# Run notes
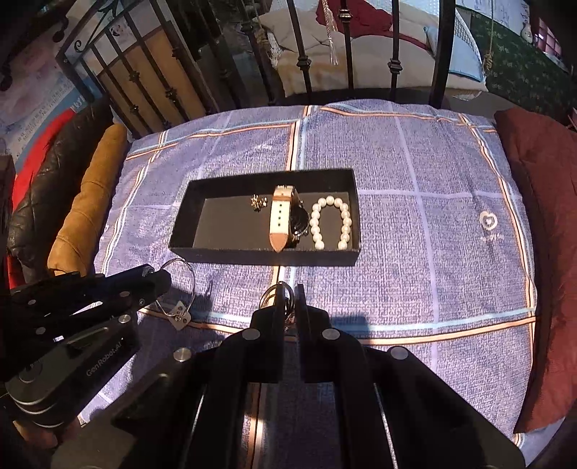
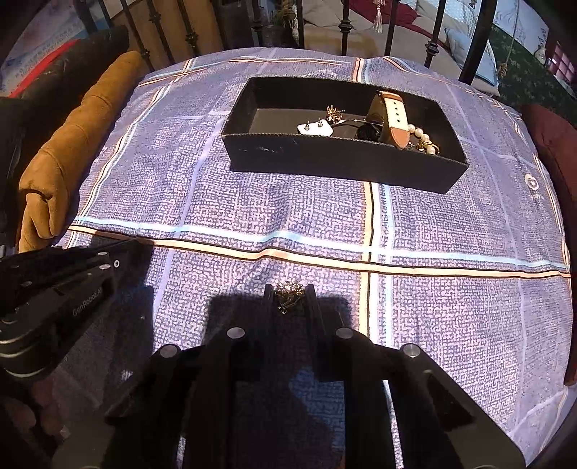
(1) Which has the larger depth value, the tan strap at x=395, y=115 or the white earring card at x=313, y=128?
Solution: Measured from the camera, the farther of the tan strap at x=395, y=115 and the white earring card at x=313, y=128 is the white earring card.
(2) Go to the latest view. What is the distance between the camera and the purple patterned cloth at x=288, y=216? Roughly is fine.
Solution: The image puts the purple patterned cloth at x=288, y=216 at a depth of 16 centimeters.
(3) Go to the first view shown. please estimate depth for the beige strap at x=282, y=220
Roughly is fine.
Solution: Seen from the camera, the beige strap at x=282, y=220 lies at a depth of 19 centimeters.
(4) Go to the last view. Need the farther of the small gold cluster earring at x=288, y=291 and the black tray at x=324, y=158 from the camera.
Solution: Seen from the camera, of the small gold cluster earring at x=288, y=291 and the black tray at x=324, y=158 the further one is the black tray.
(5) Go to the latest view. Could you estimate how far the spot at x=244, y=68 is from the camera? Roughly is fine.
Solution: The distance from the camera to the spot at x=244, y=68 is 27 centimeters.
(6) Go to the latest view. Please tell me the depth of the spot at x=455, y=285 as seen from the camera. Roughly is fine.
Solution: Relative to the camera, the spot at x=455, y=285 sits at a depth of 13 centimeters.
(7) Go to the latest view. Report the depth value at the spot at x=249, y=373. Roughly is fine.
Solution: From where the picture was taken, the spot at x=249, y=373 is about 6 centimeters away.
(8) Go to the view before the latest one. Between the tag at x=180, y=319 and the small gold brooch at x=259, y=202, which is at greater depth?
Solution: Of the tag at x=180, y=319 and the small gold brooch at x=259, y=202, the more distant from the viewpoint is the small gold brooch.
